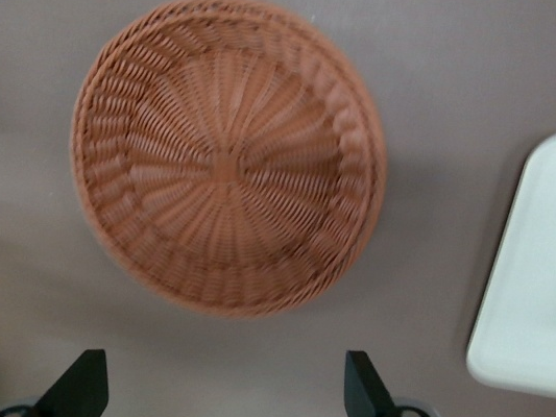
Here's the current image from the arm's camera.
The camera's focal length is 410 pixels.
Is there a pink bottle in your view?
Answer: No, there is no pink bottle in view.
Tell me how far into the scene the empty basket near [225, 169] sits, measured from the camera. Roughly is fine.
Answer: 42 cm
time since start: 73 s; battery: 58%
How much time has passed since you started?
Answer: 73 seconds
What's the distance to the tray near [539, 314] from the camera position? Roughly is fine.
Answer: 42 cm
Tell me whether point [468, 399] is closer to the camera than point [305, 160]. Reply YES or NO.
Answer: NO
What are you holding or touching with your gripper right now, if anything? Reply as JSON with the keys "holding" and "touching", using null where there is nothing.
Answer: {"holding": null, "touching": null}
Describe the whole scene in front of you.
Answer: A round, woven, orange-brown container sits on a plain grey surface, with nothing inside it. At the right edge is part of a pale, smooth object with rounded corners. Two dark gripper fingers show at the bottom of the view, spread apart.
